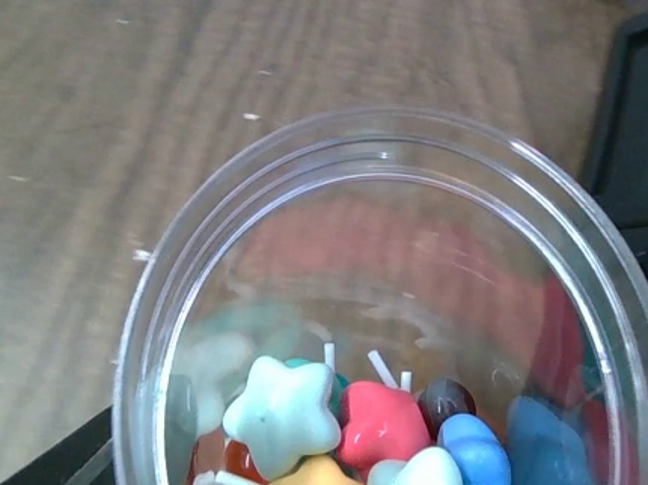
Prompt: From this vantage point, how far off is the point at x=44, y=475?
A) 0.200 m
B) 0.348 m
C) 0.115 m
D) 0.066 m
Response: D

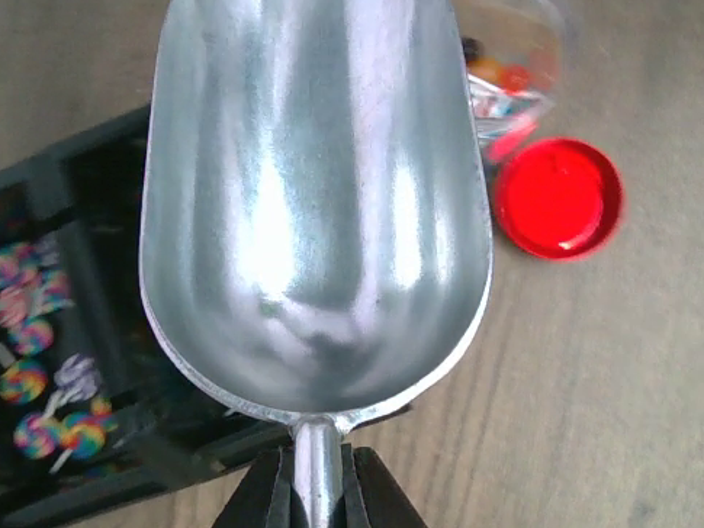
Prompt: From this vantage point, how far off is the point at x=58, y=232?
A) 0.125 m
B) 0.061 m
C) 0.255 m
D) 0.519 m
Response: C

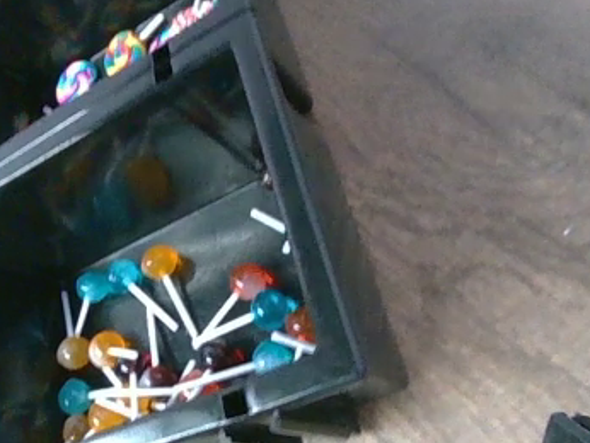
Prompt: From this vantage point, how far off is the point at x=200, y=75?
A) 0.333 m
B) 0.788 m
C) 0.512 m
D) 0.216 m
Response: D

